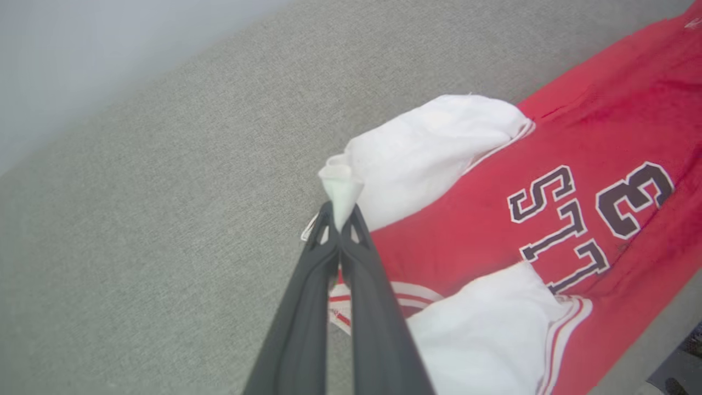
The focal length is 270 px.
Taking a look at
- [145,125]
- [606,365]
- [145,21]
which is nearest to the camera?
[606,365]

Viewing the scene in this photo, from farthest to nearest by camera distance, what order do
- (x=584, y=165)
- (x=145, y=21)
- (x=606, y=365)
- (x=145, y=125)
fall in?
(x=145, y=21) → (x=145, y=125) → (x=584, y=165) → (x=606, y=365)

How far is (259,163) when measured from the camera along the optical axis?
24.6 cm

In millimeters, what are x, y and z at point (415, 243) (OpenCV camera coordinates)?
(51, 44, 214)

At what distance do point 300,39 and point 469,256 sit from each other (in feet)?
0.92

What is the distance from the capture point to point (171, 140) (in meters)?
0.27

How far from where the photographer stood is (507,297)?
186 millimetres

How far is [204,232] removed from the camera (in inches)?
8.98

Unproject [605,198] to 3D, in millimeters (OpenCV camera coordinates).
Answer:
(215, 9, 221)

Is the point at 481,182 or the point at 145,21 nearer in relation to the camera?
the point at 481,182

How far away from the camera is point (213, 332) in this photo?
0.665 ft

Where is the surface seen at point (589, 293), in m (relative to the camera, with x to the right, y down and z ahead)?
(0.183, 0.081, 0.199)

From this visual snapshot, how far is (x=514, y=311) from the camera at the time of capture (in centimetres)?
18.5

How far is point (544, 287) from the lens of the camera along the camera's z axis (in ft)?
0.62

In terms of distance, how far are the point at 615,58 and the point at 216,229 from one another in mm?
402

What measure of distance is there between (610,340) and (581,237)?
76 millimetres

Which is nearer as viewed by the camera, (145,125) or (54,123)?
(145,125)

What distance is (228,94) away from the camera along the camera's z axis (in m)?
0.28

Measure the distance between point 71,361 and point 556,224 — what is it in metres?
0.41

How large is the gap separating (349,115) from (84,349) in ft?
0.99

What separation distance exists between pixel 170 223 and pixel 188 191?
3.2 centimetres

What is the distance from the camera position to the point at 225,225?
0.23 metres

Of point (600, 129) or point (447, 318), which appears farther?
point (600, 129)
